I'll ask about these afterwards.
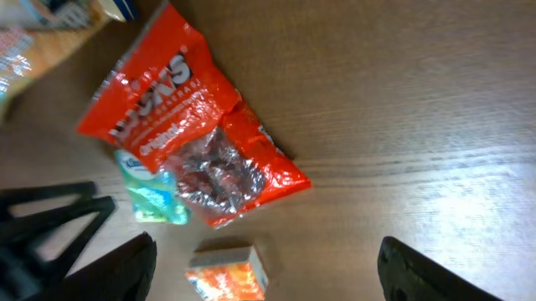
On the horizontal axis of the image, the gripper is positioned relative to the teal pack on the right.
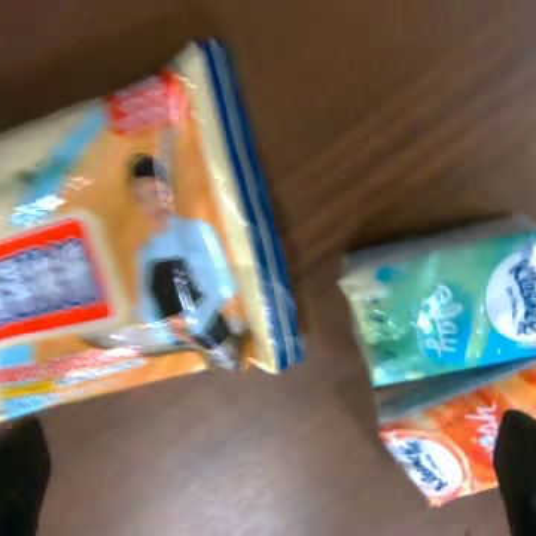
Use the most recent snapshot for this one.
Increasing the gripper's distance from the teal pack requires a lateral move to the left.
